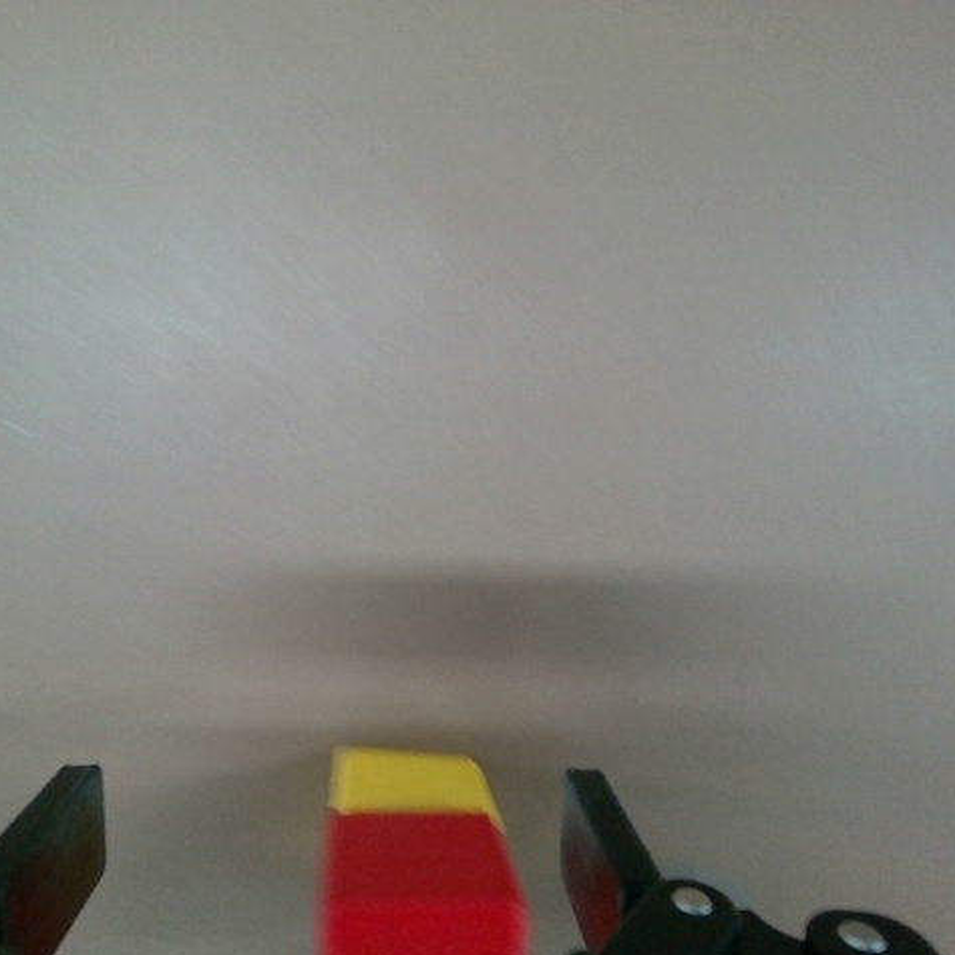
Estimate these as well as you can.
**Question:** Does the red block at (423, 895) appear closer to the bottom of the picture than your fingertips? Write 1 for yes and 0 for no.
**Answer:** 1

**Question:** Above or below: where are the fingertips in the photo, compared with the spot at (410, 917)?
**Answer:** Above

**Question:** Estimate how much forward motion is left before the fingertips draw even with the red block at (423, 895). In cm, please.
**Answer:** Approx. 1.8 centimeters

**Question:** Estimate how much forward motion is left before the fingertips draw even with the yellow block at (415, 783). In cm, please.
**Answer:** Approx. 8.4 centimeters

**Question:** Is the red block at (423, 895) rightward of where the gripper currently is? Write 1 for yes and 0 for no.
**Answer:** 1

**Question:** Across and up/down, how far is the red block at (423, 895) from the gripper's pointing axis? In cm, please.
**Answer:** Right 2.0 centimeters, then down 3.6 centimeters

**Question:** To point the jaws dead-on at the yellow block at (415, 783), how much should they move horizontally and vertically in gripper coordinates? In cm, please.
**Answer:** Right 2.0 centimeters, then down 4.0 centimeters

